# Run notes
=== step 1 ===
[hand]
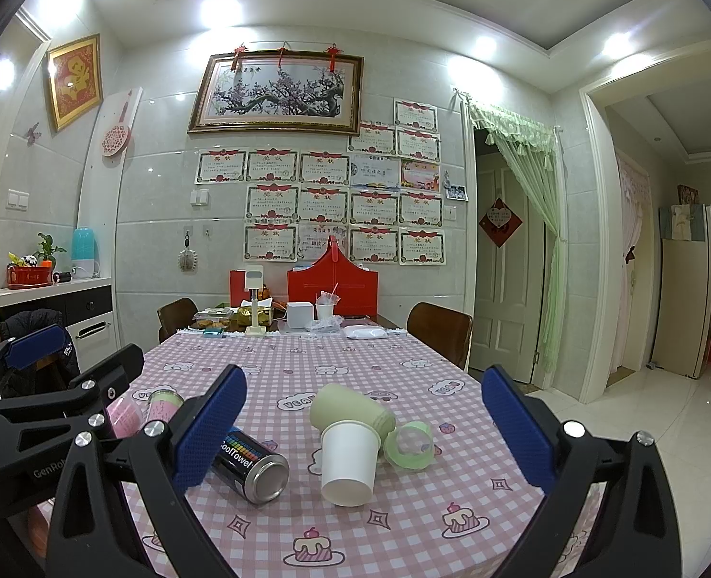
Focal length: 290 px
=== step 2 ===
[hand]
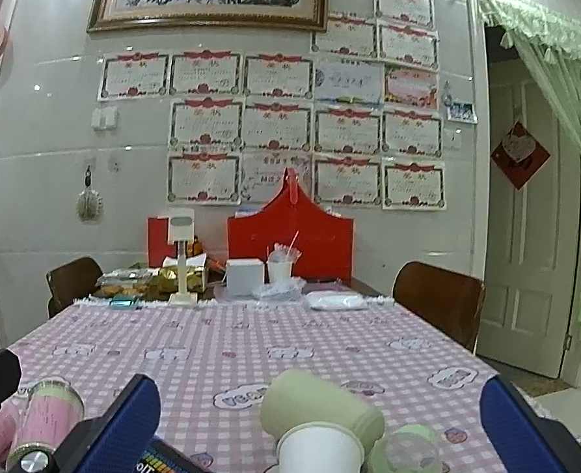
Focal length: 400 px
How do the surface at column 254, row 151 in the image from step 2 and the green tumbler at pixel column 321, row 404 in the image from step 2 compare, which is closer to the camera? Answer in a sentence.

The green tumbler at pixel column 321, row 404 in the image from step 2 is closest.

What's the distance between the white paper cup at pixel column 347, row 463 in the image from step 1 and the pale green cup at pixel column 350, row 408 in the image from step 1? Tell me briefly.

Roughly 0.3ft.

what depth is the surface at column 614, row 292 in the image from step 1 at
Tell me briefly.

About 5.1ft from the camera.

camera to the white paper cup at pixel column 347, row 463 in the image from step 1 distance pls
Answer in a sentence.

It's about 0.9ft away.

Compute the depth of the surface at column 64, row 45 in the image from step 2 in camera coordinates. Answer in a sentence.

It's about 4.4ft away.

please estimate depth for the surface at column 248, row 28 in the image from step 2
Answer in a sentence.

I'd say 4.7ft.

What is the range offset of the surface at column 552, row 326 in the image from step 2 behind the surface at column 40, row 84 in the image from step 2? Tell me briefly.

2.2ft more distance.

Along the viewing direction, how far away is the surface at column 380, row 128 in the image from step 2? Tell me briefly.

5.1ft or so.

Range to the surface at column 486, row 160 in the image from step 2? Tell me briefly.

5.3ft, roughly.

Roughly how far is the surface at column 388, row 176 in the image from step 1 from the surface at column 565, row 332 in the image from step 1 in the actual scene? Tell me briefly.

Around 5.9ft.

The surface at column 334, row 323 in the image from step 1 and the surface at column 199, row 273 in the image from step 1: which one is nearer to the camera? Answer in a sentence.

The surface at column 334, row 323 in the image from step 1 is nearer the lens.

